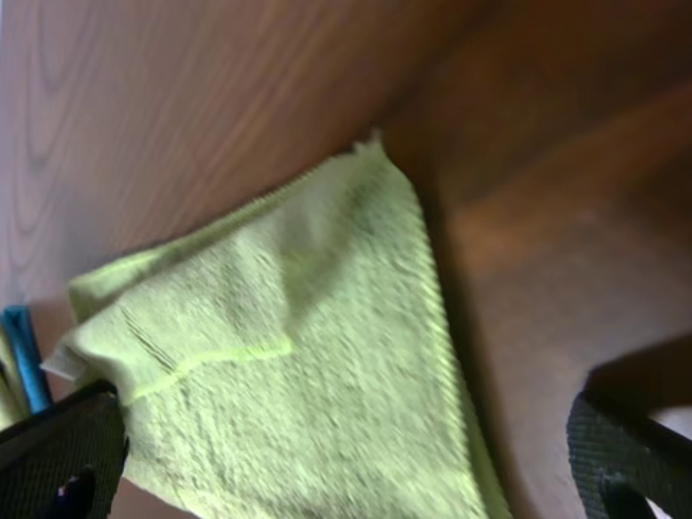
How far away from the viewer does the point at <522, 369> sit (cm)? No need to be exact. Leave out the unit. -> 10
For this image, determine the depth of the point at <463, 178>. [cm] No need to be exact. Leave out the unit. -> 10
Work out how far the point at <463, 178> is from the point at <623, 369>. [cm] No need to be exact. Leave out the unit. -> 5
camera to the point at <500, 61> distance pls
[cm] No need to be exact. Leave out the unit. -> 9
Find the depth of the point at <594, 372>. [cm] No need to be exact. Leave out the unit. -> 9
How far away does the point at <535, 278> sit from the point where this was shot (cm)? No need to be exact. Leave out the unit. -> 10
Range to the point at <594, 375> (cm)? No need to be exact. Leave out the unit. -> 9
